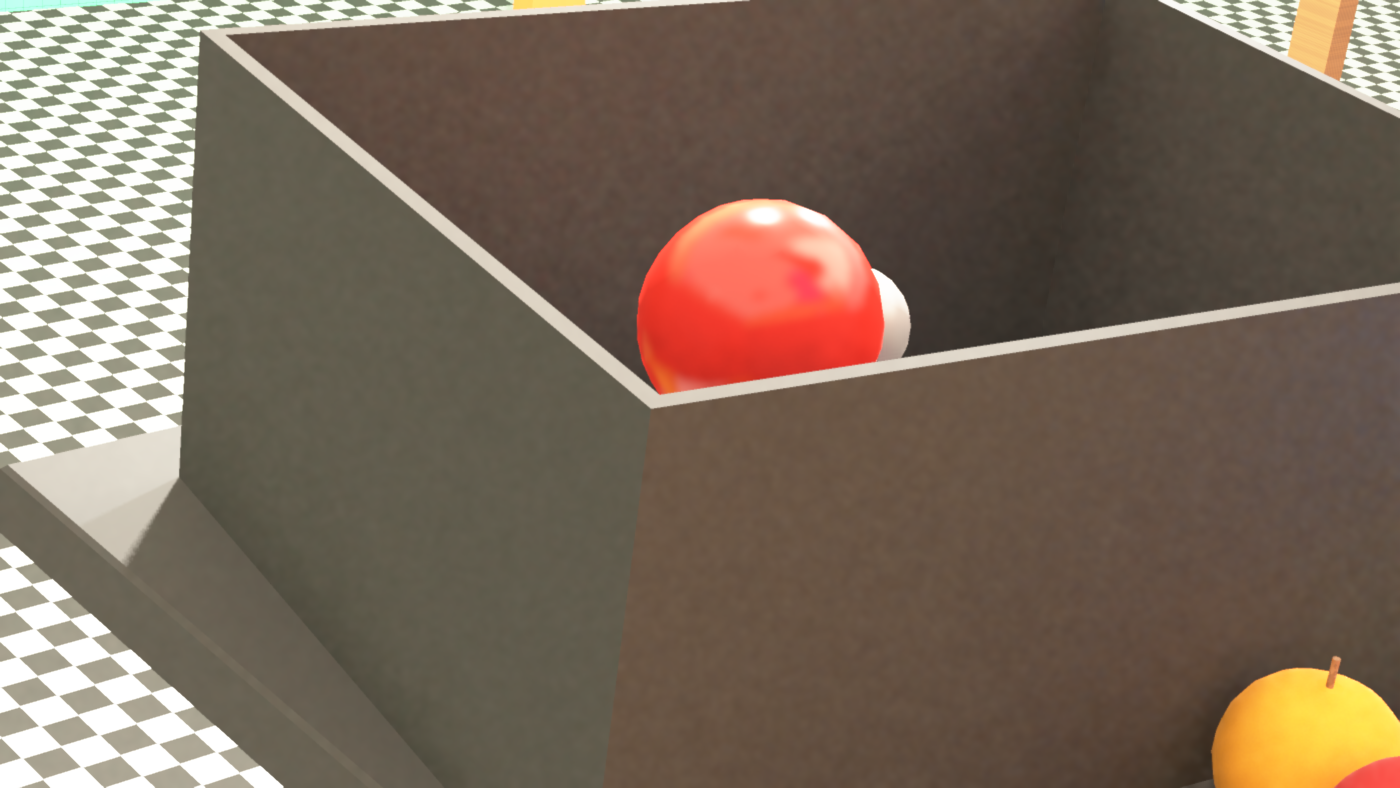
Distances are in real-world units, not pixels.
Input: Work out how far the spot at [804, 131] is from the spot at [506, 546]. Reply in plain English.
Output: Straight-line distance, the spot at [804, 131] to the spot at [506, 546]: 34.1 centimetres.
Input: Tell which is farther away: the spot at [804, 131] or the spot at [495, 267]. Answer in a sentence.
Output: Between the spot at [804, 131] and the spot at [495, 267], the more distant from the lens is the spot at [804, 131].
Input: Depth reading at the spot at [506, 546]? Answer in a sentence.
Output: Measured from the camera, the spot at [506, 546] is 78.0 centimetres away.
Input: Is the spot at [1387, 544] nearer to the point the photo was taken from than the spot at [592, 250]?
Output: Yes
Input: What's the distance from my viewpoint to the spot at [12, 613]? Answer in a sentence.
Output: The spot at [12, 613] has a depth from the camera of 244.0 centimetres.
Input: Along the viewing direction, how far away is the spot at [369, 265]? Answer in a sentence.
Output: The spot at [369, 265] has a depth from the camera of 83.3 centimetres.
